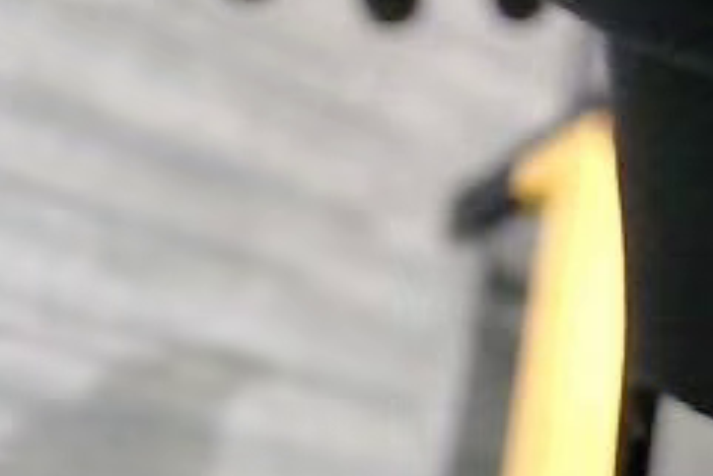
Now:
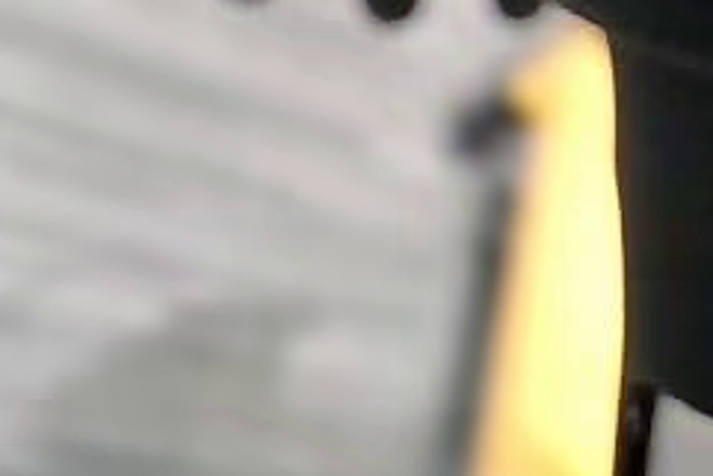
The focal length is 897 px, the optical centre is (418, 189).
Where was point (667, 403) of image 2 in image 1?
on the gripper
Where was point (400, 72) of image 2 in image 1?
[408, 154]
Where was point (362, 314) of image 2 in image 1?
[361, 395]
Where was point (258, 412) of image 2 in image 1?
out of view
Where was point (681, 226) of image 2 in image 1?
on the gripper
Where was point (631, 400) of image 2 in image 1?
on the gripper
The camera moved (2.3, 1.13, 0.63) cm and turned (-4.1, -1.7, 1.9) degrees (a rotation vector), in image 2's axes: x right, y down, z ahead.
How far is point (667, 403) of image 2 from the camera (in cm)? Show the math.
In image 1: it moves with the camera, so can't triangulate
Estimated depth ~ 8.2 cm
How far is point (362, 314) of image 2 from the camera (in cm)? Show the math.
In image 1: (361, 395)
Lens distortion: small
Corrected for the turn = (361, 395) rotated by (4.1, 1.7, -1.9) degrees = (394, 329)
Parallax in x = 394 - 362 = 32 px
Pixels from centre = 394 - 418 = -24 px
Depth = (focal length * move right - pixels from centre * move ahead) / parallax = (897 * 2.3 - (-24) * 0.63) / 32 = (2063.1 - (-15.12)) / 32 = 2078.22 / 32 = 64.9 cm
